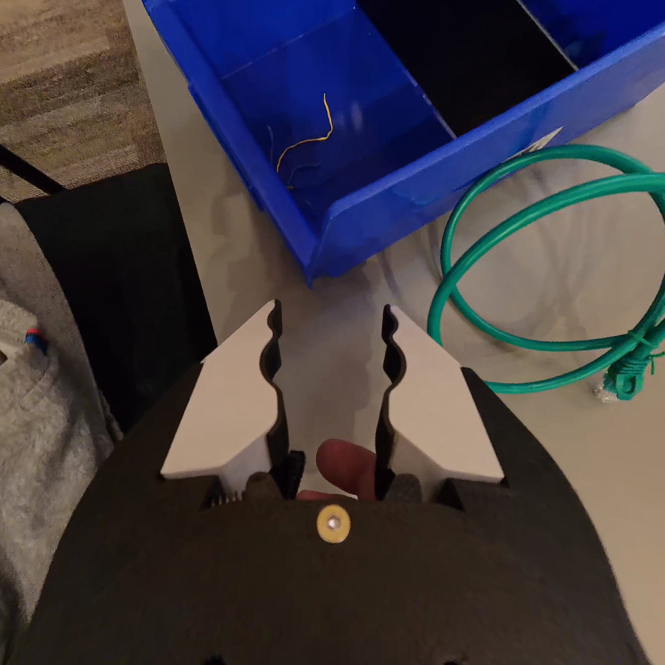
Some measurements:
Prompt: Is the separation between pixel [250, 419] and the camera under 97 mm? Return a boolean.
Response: true

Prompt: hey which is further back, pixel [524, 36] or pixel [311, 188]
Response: pixel [311, 188]

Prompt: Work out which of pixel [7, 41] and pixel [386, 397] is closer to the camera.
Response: pixel [386, 397]

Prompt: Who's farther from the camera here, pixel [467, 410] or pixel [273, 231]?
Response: pixel [273, 231]

